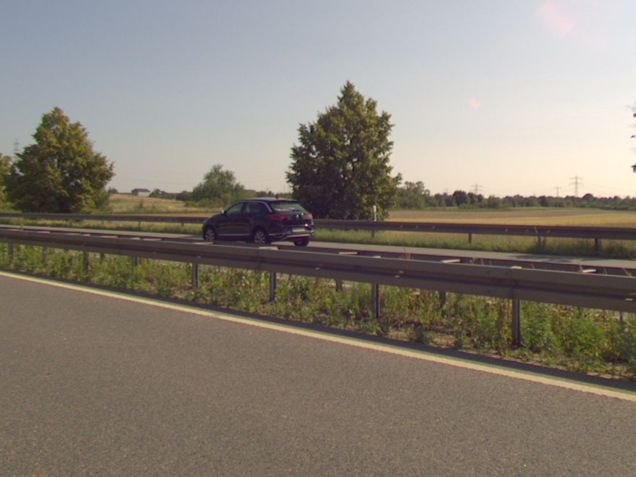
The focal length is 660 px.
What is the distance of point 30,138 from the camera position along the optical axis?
162 ft

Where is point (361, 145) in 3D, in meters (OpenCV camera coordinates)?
(1.95, -3.95, 28.52)

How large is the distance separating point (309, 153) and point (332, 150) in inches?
83.8

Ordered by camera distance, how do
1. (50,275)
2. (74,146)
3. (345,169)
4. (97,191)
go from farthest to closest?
(97,191) > (74,146) > (345,169) > (50,275)

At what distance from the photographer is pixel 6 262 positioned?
17200 mm

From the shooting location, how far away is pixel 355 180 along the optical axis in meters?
29.4

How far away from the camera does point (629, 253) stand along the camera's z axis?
1640 cm

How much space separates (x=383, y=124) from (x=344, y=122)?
5.80ft

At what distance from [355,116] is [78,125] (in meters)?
28.4

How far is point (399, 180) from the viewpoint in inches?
1183

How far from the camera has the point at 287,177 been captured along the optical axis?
30265 millimetres

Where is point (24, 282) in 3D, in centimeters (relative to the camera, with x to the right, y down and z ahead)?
(-518, 73, 1241)

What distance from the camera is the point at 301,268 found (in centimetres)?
867

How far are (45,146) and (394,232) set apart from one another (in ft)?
113

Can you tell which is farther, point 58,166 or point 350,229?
point 58,166

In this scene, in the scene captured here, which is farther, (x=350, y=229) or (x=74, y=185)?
(x=74, y=185)

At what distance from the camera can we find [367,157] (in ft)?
91.5

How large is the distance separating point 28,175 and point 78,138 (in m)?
4.17

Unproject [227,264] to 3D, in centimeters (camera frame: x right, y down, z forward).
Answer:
(-128, 35, 983)

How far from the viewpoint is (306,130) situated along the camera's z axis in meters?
29.8

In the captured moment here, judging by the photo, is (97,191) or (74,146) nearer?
(74,146)

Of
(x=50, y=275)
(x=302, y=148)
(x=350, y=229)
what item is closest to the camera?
(x=50, y=275)

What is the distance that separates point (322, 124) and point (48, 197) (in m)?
27.1
